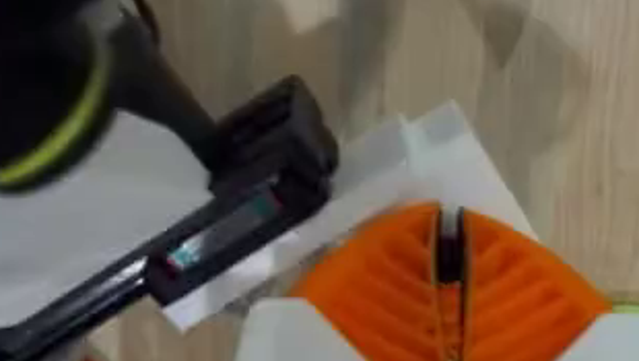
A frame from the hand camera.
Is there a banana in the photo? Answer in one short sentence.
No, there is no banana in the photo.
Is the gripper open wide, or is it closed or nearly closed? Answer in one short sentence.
The gripper is closed or nearly closed.
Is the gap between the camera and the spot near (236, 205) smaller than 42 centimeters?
yes
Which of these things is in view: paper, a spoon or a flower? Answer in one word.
Paper
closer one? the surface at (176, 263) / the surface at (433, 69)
surface at (176, 263)
